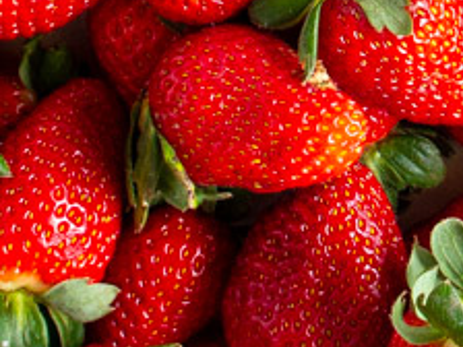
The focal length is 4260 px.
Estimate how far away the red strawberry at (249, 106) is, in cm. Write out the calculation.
Edge pixels: (150, 112), (368, 112)
Real size ≈ 4.7 cm
Size in the image = 368 − 150 = 218 px
Depth = focal length × real size / size in the image = 4260 × 4.7 / 218 = 91.8 cm
